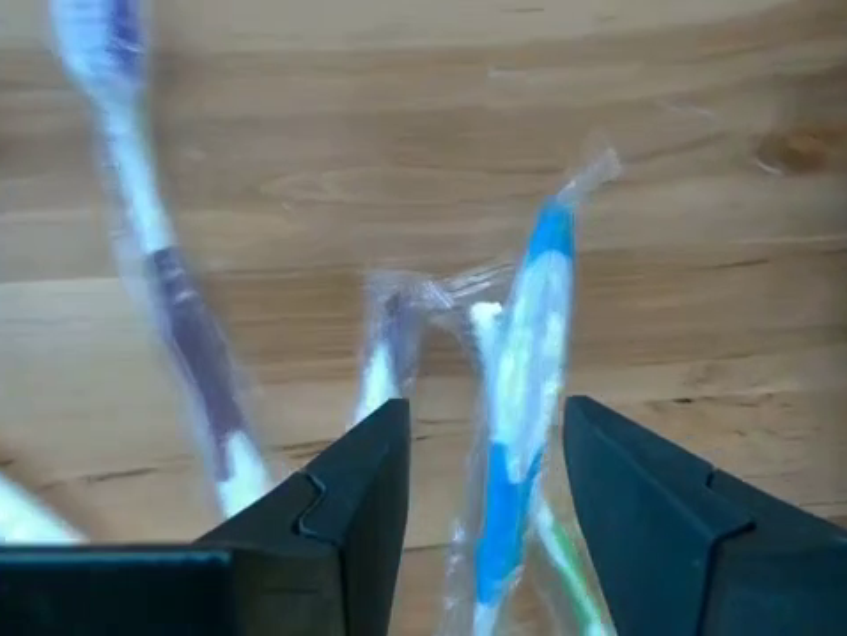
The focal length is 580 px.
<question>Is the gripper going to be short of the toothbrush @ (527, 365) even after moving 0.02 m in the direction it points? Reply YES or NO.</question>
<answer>YES</answer>
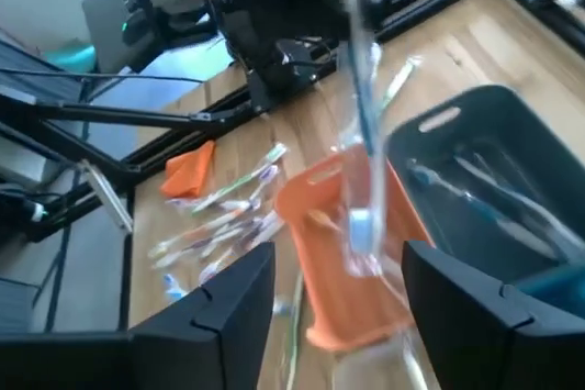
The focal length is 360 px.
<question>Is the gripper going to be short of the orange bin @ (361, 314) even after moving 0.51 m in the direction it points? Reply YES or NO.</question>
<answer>NO</answer>
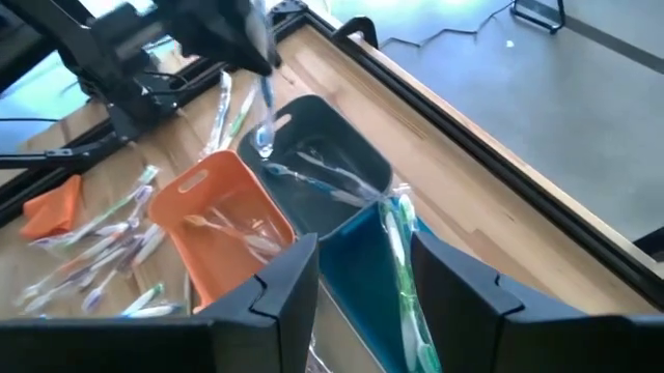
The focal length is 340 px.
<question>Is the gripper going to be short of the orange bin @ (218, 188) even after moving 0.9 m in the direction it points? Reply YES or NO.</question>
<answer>NO</answer>
